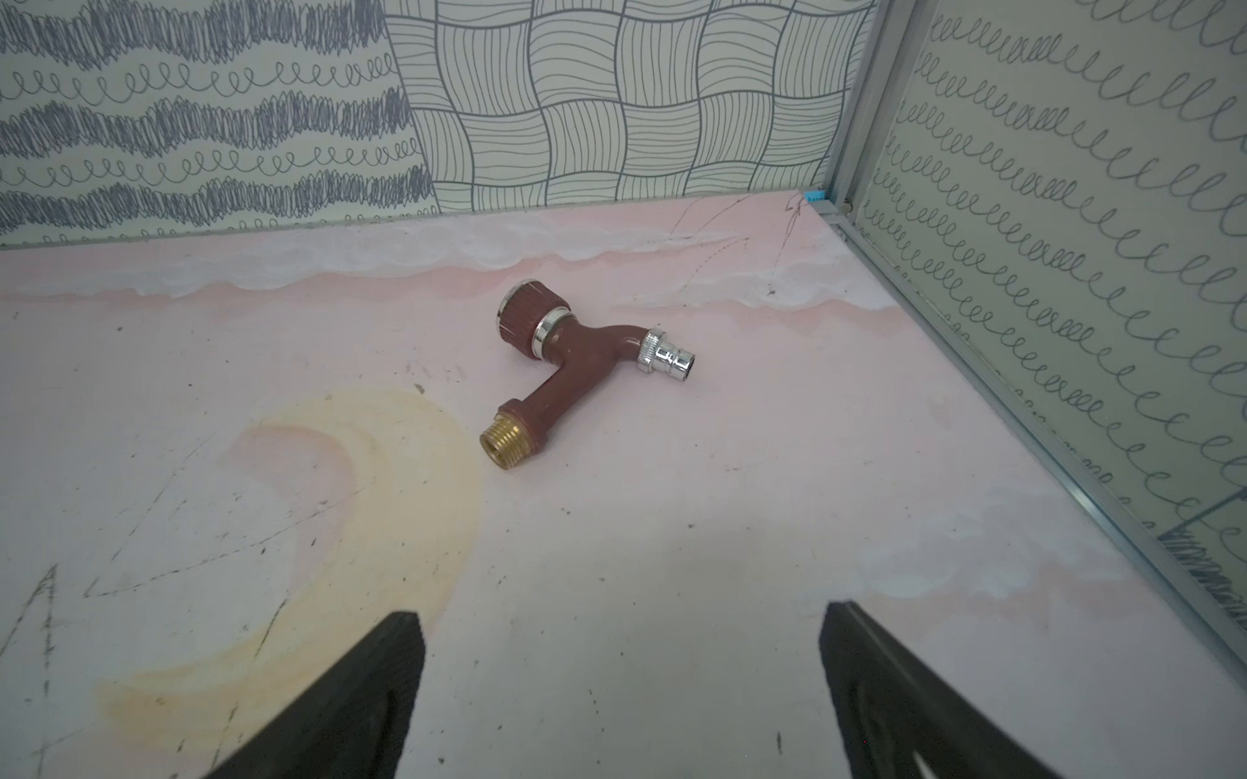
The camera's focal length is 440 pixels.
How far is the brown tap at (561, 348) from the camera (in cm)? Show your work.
Actual span: about 7.1 cm
Endpoints: (527, 281), (585, 396)
Span in pixels = sqrt((585 - 527)^2 + (396 - 281)^2) = 129 px
Depth = focal length * actual span / span in pixels = 440 * 7.1 / 129 = 24.2 cm
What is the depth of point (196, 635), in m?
0.165
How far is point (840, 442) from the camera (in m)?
0.222
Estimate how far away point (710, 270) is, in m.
0.324
